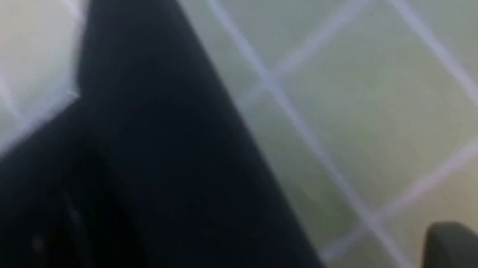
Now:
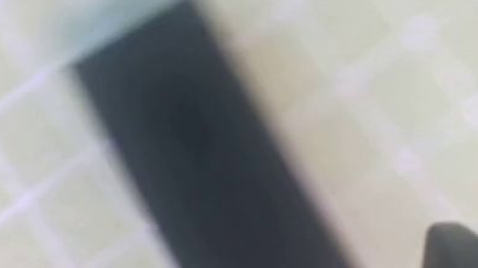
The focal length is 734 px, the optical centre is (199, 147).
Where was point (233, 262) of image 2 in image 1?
out of view
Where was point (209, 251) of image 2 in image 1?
out of view
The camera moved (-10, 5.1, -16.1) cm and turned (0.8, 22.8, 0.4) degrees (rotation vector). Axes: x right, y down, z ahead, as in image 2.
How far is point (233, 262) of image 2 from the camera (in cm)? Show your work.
Match in image 1: out of view, so can't triangulate
Depth ≈ 31.6 cm
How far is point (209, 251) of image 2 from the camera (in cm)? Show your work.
Match in image 1: out of view, so can't triangulate
Depth ≈ 31.8 cm
